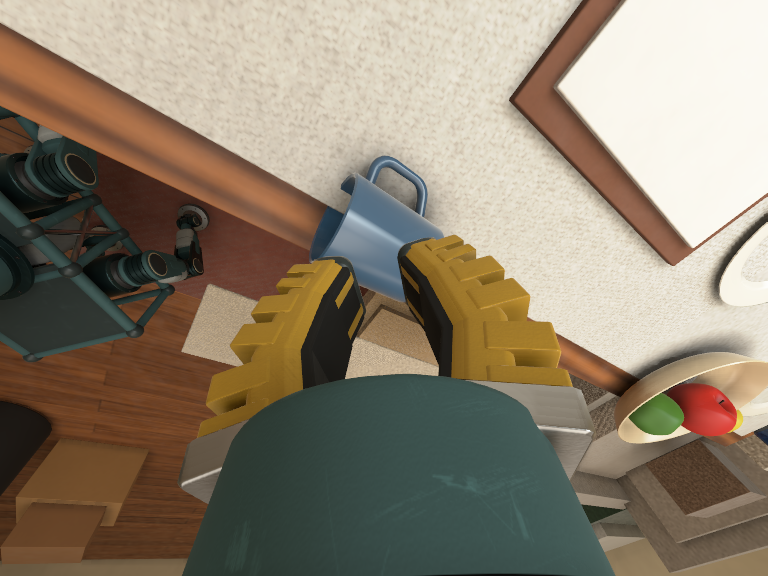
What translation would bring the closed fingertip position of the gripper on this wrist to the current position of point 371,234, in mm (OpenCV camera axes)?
(-9, -44, 107)

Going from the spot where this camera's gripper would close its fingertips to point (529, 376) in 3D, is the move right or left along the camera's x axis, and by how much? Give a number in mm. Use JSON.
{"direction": "right", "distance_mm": 31}

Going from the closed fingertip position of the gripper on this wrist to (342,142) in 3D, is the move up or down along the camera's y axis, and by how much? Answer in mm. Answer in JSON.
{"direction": "up", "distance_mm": 131}

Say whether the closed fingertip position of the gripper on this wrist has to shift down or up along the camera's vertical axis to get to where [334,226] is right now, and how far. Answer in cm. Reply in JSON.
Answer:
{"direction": "up", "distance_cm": 6.6}

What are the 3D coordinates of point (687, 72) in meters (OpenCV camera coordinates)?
(0.254, -0.180, 0.239)

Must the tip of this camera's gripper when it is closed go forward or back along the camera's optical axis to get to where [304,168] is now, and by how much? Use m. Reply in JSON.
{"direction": "forward", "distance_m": 0.143}

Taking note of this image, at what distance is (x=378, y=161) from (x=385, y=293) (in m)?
0.121

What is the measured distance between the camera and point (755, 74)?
0.247m

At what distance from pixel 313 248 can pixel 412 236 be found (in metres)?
0.101

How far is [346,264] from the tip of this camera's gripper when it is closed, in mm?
19

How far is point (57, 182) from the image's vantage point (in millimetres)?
545

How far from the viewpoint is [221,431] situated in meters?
0.061

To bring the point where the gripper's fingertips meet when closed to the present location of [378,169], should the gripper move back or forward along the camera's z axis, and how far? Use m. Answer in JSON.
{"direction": "forward", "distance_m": 0.142}

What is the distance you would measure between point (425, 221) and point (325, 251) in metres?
0.099

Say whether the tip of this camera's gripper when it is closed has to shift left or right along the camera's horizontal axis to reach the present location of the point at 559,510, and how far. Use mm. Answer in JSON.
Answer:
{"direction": "right", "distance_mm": 24}

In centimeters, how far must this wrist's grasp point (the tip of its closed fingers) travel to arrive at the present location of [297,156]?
19.6

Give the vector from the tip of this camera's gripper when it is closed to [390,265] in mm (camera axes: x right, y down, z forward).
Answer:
(7, -21, 122)

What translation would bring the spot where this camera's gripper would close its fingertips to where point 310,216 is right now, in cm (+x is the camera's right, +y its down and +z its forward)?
(-7.5, -7.6, 17.8)

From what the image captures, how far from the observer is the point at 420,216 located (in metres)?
0.265

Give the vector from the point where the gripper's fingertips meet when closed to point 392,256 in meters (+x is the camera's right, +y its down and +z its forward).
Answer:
(0.008, -0.028, 0.119)
